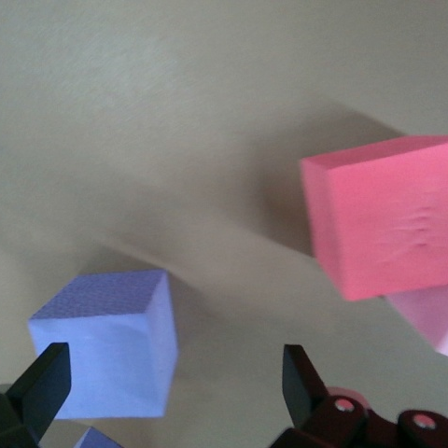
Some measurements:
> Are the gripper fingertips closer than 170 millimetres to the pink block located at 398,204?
Yes.
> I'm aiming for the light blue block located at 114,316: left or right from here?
Left.
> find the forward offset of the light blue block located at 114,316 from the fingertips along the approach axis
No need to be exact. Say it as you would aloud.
Fourteen millimetres.
